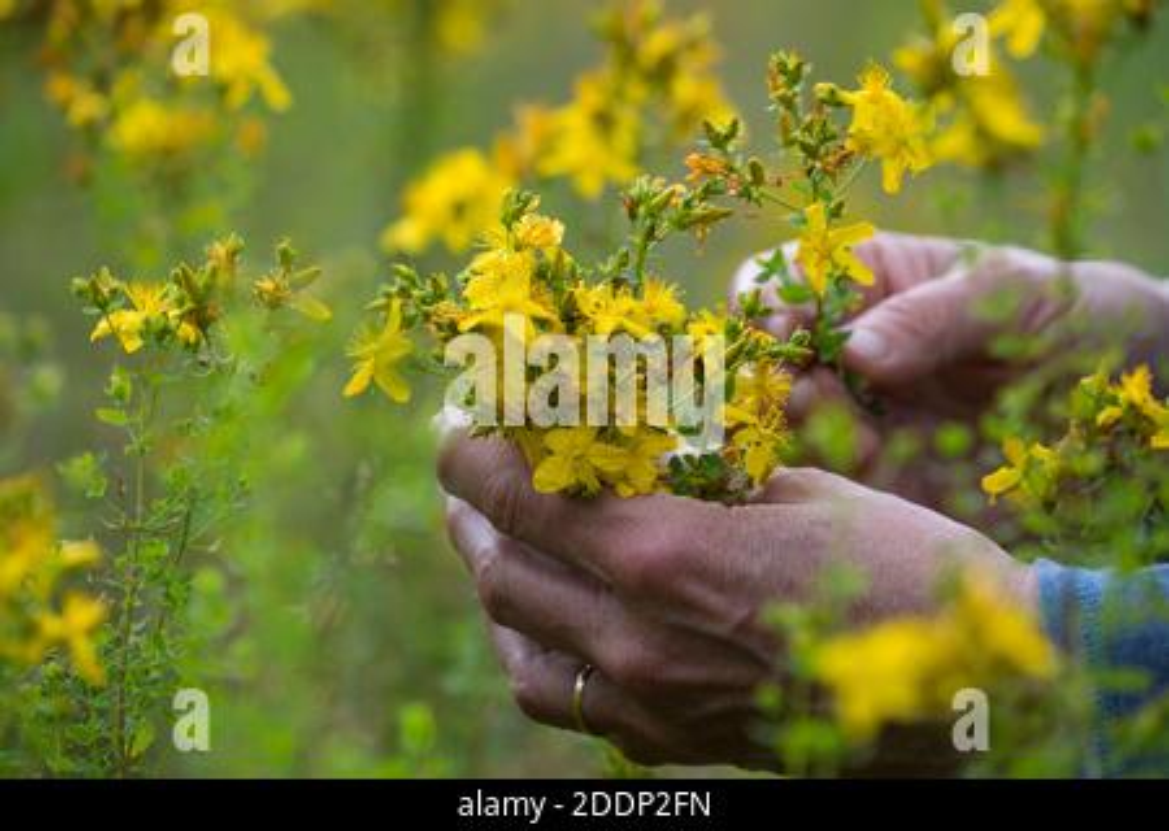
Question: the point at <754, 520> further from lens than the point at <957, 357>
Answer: No

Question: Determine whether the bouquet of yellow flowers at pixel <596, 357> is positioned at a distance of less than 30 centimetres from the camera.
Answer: No

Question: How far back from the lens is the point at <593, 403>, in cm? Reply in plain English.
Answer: The distance between the lens and the point at <593, 403> is 66.1 centimetres.

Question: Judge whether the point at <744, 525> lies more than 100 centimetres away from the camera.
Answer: No

